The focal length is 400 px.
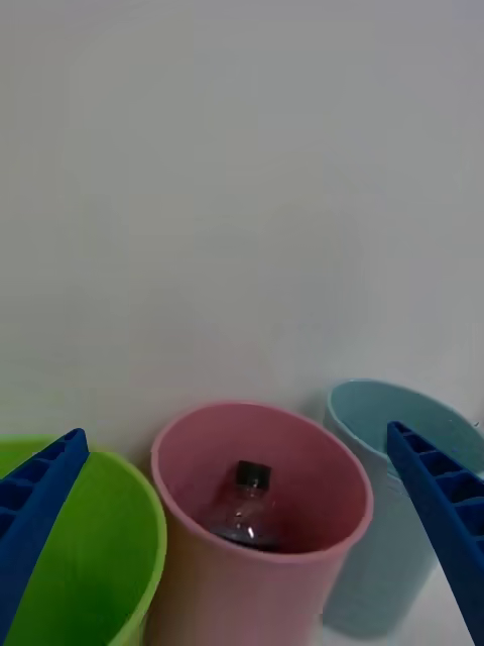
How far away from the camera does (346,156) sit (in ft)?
1.204

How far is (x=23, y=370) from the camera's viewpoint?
0.904 feet

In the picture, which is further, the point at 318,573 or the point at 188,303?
the point at 188,303

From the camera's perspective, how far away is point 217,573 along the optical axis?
239mm

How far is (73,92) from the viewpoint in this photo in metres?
0.235

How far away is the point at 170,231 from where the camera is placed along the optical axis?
29.6 cm

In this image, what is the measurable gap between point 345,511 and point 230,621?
4.58 inches

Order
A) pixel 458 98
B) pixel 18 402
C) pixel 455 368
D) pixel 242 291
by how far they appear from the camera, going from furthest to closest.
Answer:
pixel 455 368 → pixel 458 98 → pixel 242 291 → pixel 18 402

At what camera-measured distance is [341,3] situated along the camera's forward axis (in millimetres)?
309

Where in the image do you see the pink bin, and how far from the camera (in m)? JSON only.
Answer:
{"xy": [246, 595], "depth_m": 0.242}

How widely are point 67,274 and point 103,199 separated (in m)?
0.056

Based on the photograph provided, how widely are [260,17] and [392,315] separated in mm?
348

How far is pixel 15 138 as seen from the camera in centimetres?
22.7

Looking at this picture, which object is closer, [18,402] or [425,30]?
[18,402]

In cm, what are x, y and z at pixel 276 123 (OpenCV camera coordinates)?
(2.9, -16.2, 31.6)

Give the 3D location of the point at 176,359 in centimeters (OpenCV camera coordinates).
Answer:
(-5.5, 3.0, 34.4)

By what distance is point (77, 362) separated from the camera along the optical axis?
0.296 metres

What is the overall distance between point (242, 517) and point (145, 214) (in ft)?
0.930

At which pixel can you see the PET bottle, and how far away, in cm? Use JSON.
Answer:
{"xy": [242, 504], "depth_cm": 37.6}
